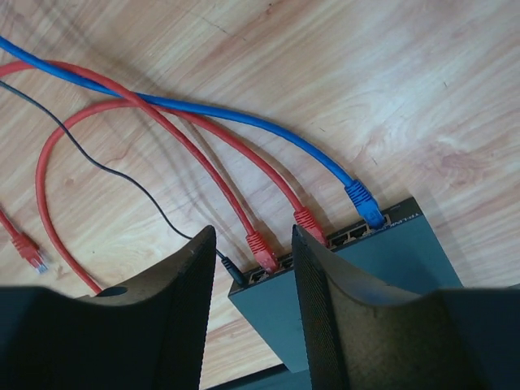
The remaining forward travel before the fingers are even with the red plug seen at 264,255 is 0.038 meters.
